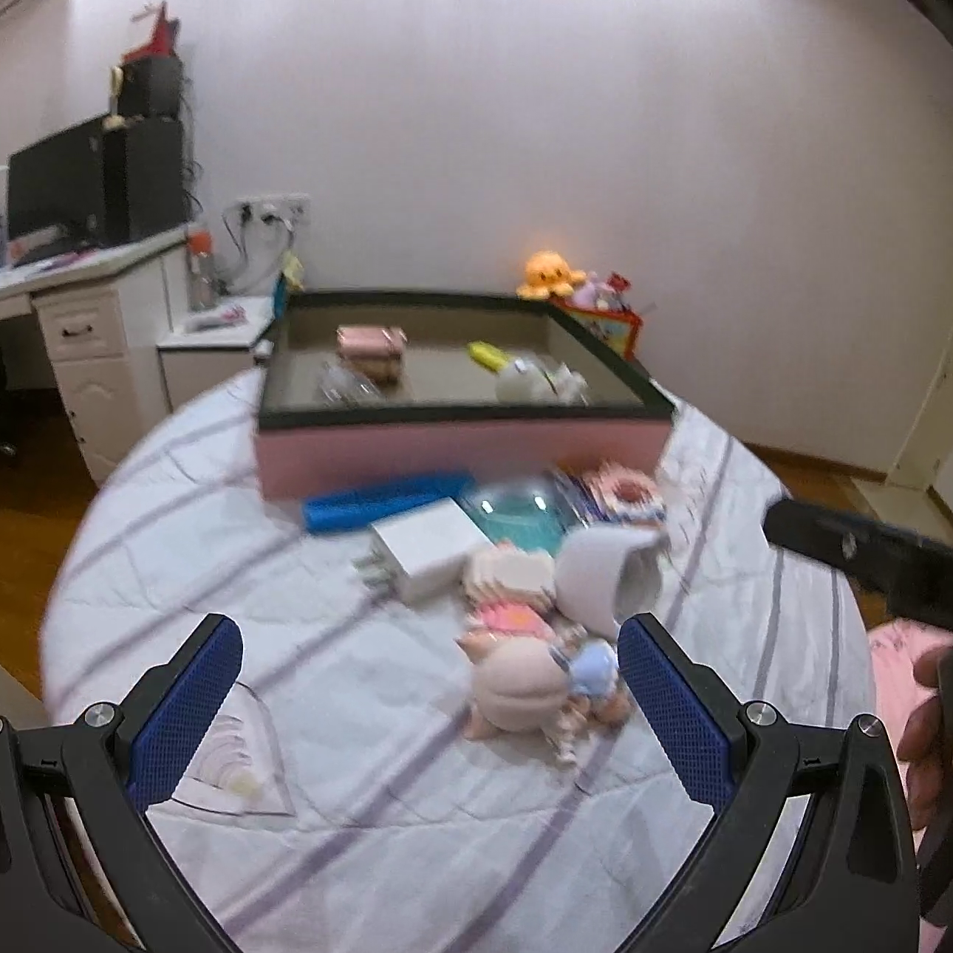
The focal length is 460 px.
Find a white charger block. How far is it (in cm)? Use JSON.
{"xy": [422, 548], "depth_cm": 21.6}
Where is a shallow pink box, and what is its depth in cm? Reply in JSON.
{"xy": [442, 418], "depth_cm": 25.0}
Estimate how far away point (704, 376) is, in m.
1.524
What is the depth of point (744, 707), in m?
0.063
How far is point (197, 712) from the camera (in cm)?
7.8
